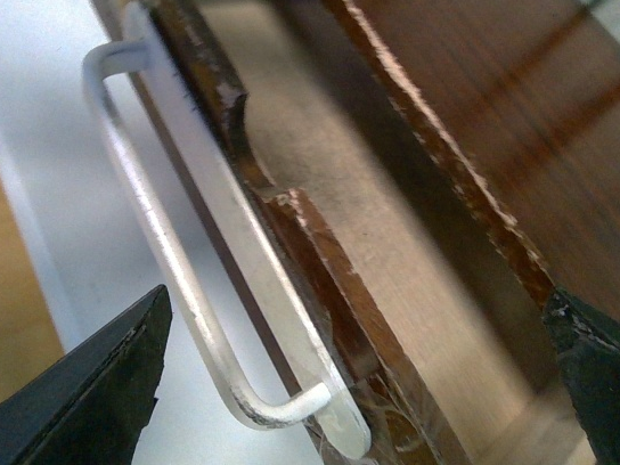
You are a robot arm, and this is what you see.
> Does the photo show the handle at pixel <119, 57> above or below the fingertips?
above
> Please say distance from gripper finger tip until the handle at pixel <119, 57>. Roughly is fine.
0.15 m
